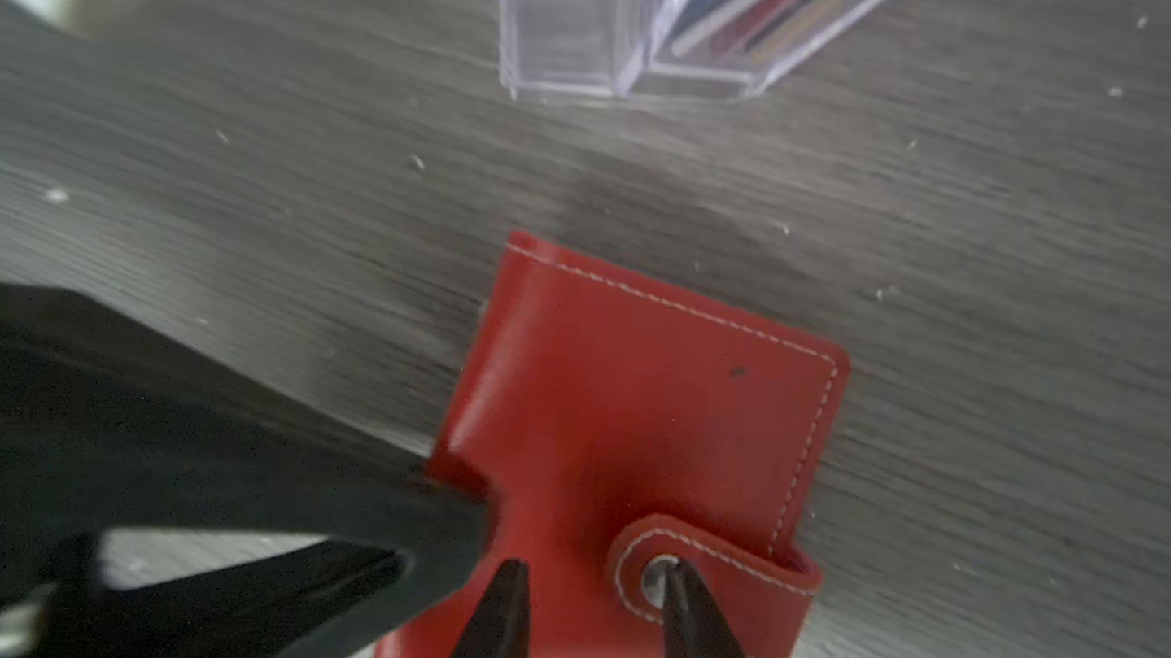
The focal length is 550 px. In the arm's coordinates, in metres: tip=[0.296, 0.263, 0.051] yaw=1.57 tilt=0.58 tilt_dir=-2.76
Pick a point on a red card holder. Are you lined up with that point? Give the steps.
Red card holder: at (641, 411)
Going straight down, the gripper lands at: (608, 563)
Error right in the image ≈ 0.007 m
Error up in the image ≈ 0.027 m
Image right, in the arm's axes = (cos(yaw), sin(yaw)) = (cos(1.57), sin(1.57)) = (0.001, 1.000)
Image up, in the arm's axes = (-sin(yaw), cos(yaw)) = (-1.000, 0.001)
Move = error right · image right + error up · image up = 0.007 · (0.001, 1.000) + 0.027 · (-1.000, 0.001) = (-0.027, 0.007) m
New position = tip + move = (0.296, 0.263) + (-0.027, 0.007) = (0.269, 0.270) m
Distance to move = √((-0.027)² + 0.007²) = 0.028 m
Lined up (within 0.02 m)? 0.028 ≥ 0.02, so no
